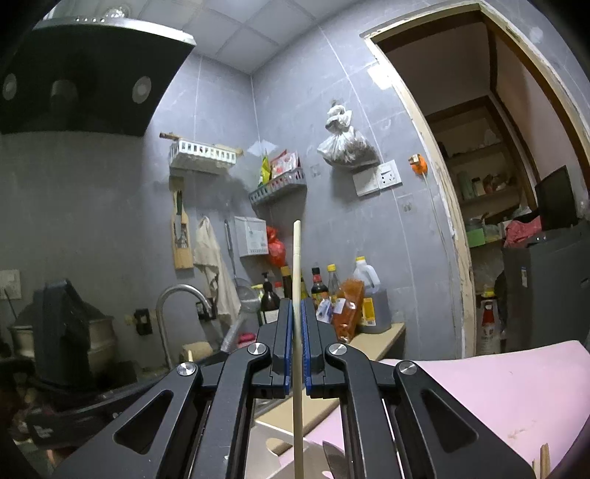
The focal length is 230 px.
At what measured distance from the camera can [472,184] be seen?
1388 millimetres

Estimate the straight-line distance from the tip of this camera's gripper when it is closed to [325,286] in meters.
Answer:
0.730

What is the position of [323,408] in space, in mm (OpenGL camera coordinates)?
(52, -275, -310)

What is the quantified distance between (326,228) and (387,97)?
57.8cm

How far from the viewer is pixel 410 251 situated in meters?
0.659

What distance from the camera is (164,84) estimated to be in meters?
0.460

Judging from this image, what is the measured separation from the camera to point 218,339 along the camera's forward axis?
742 mm

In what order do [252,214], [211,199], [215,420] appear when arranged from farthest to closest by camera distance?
[252,214] > [211,199] > [215,420]

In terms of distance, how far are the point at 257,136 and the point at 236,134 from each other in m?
0.152

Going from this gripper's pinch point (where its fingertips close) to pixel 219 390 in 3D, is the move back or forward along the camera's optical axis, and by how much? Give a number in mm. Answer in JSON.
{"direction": "back", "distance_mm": 70}

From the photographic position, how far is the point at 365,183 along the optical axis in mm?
746

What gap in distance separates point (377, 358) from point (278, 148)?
0.970 meters

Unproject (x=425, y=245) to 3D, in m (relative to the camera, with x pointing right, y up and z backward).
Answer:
(0.416, 0.000, -0.626)

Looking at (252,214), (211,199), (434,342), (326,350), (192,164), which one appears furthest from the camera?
(252,214)

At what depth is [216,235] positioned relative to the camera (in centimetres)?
83.5

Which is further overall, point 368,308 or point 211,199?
point 211,199

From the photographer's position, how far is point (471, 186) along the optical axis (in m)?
1.394

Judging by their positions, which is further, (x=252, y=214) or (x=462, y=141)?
(x=462, y=141)

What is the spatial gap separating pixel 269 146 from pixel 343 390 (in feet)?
3.793

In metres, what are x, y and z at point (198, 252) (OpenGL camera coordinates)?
(-0.331, -0.023, -0.747)

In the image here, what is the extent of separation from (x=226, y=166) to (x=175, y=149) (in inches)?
8.79

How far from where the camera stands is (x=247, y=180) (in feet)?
3.309

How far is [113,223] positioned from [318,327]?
0.738 metres

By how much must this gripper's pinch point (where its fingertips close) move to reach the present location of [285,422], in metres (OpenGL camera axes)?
(-0.012, -0.246, -0.155)

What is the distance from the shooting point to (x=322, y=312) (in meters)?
0.699

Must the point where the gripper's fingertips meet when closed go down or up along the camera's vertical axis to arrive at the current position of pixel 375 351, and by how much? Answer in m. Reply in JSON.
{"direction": "down", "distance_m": 0.231}
